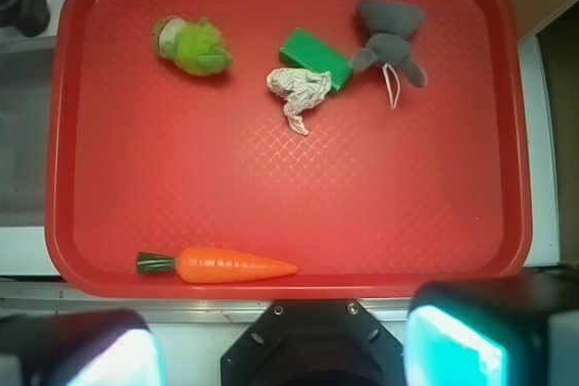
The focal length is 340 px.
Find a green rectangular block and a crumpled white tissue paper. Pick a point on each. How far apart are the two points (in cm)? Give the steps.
Green rectangular block: pixel (319, 58), depth ≈ 27.6 cm
Crumpled white tissue paper: pixel (297, 91), depth ≈ 25.5 cm
Difference in the image plane ≈ 4.0 cm
Depth difference = 27.6 - 25.5 = 2.1 cm
Total distance = √(difference in the image plane² + depth difference²) = √(4.0² + 2.1²) = 4.5 cm
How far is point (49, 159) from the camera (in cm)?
26.4
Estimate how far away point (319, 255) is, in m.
0.282
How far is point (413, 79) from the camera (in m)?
0.256
